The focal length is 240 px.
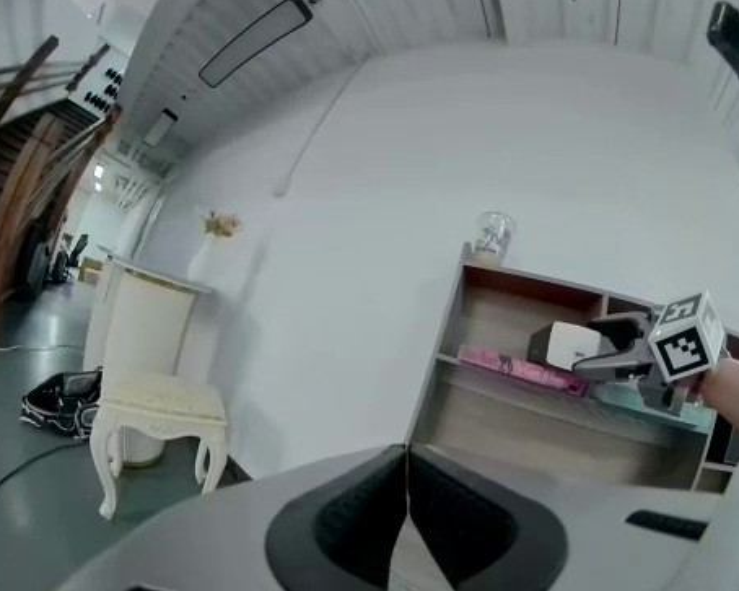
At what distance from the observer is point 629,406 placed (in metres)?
0.248

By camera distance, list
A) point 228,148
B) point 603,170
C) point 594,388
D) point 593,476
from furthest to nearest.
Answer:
point 228,148, point 603,170, point 593,476, point 594,388

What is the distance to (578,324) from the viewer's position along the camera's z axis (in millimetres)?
455

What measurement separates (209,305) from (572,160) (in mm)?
1736

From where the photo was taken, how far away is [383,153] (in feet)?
3.176

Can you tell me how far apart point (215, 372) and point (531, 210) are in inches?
56.71

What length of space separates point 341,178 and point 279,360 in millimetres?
789

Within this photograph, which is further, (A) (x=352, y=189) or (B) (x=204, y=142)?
(B) (x=204, y=142)

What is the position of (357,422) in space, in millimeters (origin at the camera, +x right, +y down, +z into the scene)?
(-43, 367, 658)

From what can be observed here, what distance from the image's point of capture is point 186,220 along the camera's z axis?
1996 mm

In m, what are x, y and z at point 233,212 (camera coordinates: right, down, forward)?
(-0.861, -0.534, 1.476)

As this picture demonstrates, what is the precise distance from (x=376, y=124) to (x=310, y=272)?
0.775m

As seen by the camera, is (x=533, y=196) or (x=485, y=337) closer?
(x=485, y=337)

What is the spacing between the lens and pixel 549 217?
57.5 centimetres

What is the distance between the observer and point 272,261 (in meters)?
1.080

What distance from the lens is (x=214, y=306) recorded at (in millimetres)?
1247

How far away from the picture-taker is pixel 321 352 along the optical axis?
0.795 m

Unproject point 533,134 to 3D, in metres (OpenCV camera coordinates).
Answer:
(0.543, -0.587, 0.679)

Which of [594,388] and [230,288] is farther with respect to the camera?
[230,288]

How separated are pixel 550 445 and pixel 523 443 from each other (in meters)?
0.066

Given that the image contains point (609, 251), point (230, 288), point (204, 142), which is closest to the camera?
point (609, 251)

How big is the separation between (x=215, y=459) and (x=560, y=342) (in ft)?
3.012

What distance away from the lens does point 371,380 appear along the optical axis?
0.677 m
